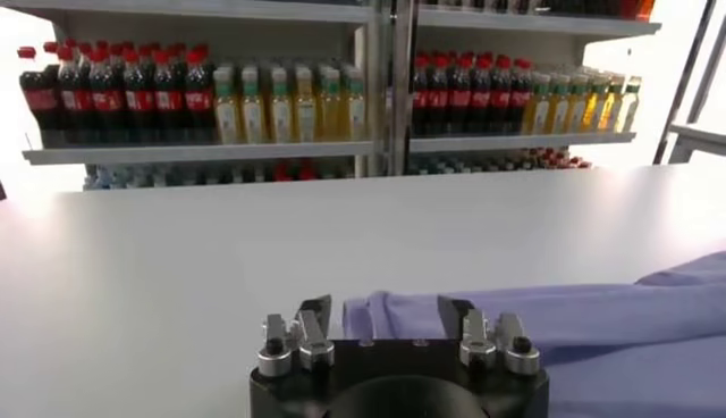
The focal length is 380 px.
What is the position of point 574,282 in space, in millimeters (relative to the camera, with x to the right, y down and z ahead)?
(204, 65, 359)

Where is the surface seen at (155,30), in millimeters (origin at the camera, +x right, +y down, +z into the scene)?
(-656, -584, 1175)

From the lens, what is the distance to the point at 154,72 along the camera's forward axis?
946 millimetres

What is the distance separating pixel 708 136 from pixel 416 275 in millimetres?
1233

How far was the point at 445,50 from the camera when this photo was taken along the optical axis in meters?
1.41

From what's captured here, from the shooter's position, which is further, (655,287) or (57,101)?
(57,101)

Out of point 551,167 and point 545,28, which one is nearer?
point 545,28

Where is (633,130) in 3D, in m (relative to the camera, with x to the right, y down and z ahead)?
(0.972, -0.305, 1.333)

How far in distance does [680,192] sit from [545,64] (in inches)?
44.50

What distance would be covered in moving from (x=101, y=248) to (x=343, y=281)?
257mm

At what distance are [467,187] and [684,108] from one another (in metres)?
2.34

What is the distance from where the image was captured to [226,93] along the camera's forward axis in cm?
99.5

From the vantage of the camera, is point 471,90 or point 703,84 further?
point 703,84

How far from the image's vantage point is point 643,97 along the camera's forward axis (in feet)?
4.36

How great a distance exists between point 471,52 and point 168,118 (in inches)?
39.85

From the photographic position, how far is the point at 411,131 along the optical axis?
1052 millimetres

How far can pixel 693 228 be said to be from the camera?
476 mm

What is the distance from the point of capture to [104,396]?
23.1 centimetres

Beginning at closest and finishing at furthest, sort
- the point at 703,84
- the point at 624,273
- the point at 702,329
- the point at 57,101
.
the point at 702,329, the point at 624,273, the point at 57,101, the point at 703,84

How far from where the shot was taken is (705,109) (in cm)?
211.4

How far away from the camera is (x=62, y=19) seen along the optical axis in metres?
1.12

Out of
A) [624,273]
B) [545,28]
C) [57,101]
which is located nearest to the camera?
[624,273]

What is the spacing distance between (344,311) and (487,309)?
0.392 ft
